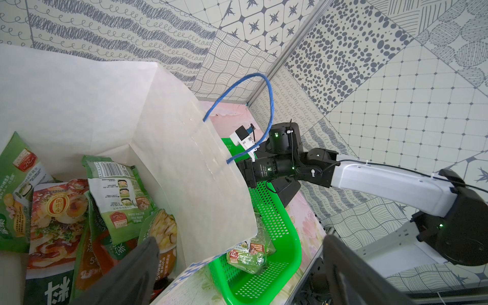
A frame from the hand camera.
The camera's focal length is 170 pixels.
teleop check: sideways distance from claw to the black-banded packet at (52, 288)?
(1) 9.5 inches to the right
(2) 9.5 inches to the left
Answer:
(2) 9.5 inches to the left
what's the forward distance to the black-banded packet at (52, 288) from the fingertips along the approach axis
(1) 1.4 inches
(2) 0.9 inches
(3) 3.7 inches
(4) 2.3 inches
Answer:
(4) 2.3 inches
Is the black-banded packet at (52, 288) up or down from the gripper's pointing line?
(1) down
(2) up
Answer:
(1) down
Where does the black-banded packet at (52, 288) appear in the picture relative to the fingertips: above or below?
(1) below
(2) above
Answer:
(1) below
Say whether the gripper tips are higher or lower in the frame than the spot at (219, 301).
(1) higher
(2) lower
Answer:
(1) higher
